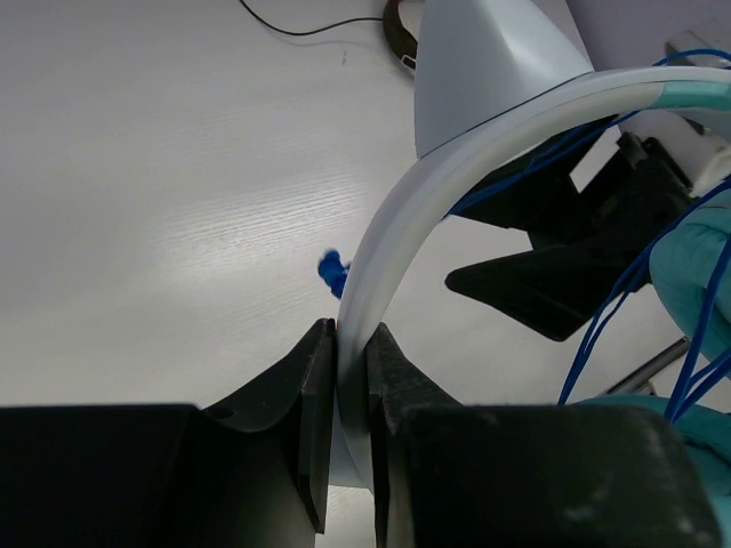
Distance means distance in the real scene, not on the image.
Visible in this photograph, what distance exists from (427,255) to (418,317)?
0.076m

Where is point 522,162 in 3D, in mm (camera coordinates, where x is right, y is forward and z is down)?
(101, 292, -77)

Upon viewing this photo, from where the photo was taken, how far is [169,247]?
1.350 ft

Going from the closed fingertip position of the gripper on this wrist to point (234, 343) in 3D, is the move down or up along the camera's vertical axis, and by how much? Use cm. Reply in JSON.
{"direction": "down", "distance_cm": 4.2}

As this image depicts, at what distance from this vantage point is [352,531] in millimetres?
427

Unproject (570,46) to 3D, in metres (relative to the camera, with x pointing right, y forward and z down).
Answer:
(0.053, 0.117, -0.062)

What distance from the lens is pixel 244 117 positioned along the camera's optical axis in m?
0.467

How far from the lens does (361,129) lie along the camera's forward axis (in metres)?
0.523

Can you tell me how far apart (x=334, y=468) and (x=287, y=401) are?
2.54 inches

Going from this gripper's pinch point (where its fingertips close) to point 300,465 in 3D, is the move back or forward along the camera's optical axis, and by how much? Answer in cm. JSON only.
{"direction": "back", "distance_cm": 7.4}

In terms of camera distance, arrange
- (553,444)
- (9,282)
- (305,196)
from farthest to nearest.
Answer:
(305,196), (9,282), (553,444)

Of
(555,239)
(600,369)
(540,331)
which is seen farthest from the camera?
(600,369)

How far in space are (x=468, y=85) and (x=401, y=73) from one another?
49.8cm

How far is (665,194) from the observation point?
0.219 metres

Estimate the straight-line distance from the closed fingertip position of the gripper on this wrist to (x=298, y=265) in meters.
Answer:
0.318

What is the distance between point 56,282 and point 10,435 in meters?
0.410

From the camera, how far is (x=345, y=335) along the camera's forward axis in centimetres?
12.4

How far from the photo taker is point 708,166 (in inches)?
8.59

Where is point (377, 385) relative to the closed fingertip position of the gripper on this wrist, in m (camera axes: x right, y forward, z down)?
(0.008, -0.059, 0.005)

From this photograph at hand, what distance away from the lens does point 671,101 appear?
0.110 metres

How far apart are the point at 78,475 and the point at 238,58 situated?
1.725 ft

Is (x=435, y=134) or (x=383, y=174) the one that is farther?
(x=383, y=174)

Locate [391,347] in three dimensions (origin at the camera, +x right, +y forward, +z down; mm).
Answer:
(6, 115, 17)

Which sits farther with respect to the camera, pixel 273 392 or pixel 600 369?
pixel 600 369

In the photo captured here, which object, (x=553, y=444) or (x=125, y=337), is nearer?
(x=553, y=444)

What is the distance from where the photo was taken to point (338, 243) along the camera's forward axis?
1.581 feet

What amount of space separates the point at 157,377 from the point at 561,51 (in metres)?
0.386
